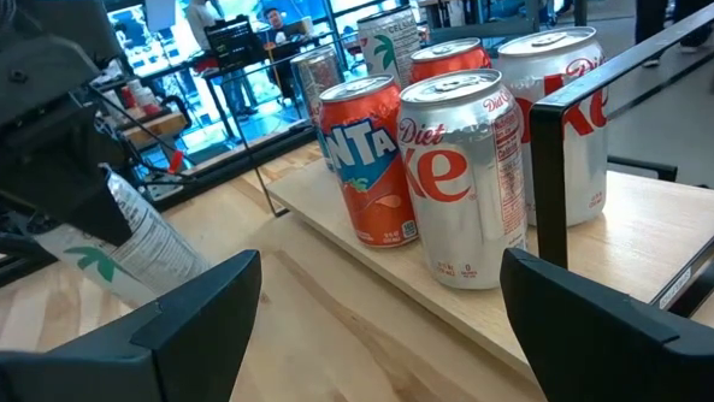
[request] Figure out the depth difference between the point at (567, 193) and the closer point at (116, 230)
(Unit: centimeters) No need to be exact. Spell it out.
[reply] Four centimetres
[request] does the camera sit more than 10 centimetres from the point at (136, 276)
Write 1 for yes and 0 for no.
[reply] 1
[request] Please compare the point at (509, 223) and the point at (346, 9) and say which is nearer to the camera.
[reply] The point at (509, 223)
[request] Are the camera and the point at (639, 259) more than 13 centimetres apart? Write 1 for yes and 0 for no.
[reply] 1
